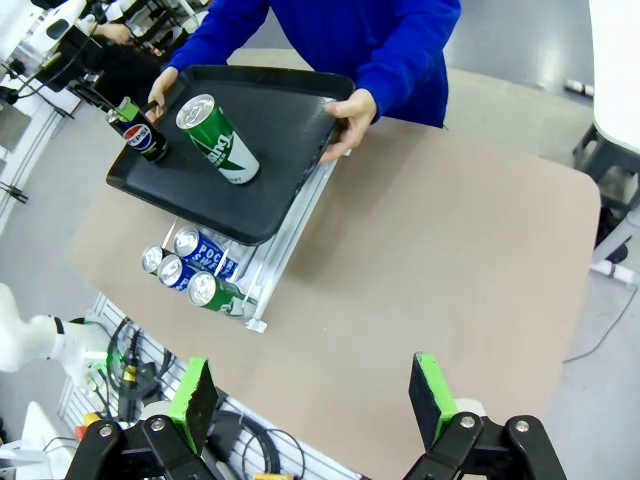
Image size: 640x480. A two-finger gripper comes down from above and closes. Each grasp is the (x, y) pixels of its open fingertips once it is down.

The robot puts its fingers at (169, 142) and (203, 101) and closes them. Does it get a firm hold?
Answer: No

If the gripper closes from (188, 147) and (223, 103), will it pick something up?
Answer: Yes

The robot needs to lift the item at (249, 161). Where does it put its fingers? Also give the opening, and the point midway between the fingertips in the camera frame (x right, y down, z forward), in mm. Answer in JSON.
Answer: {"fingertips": [[185, 144], [231, 109]], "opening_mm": 76, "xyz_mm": [-146, -159, 439]}

